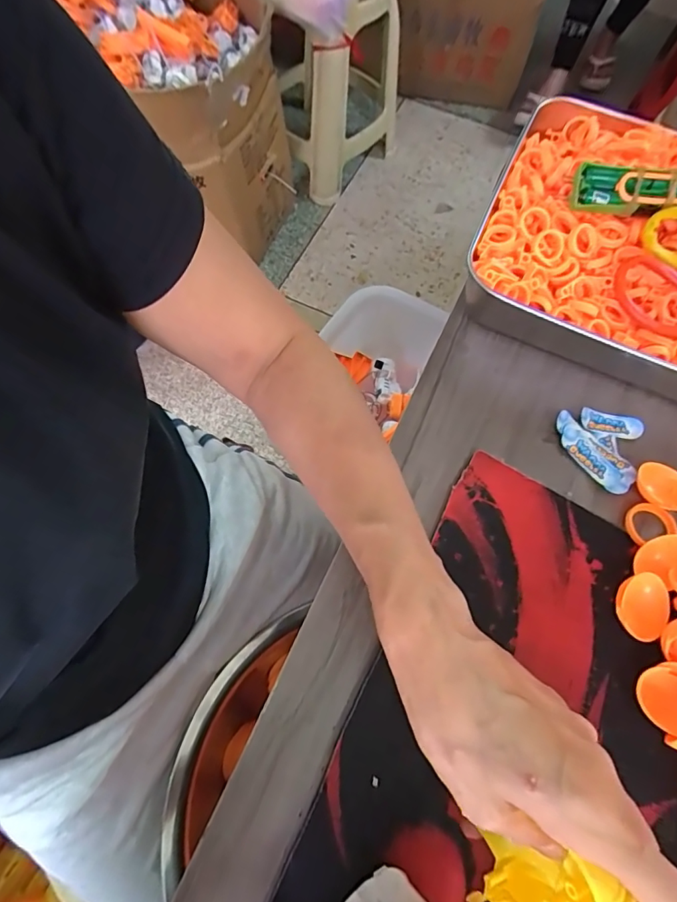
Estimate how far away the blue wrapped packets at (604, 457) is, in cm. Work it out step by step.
Opposite edges: (555, 430), (644, 430)
Actual size ~ 6.8 cm
Size in pixels = 644 - 555 = 89 px
Focal length ~ 480 px
Depth = focal length * actual size / size in pixels = 480 * 6.8 / 89 = 36.7 cm
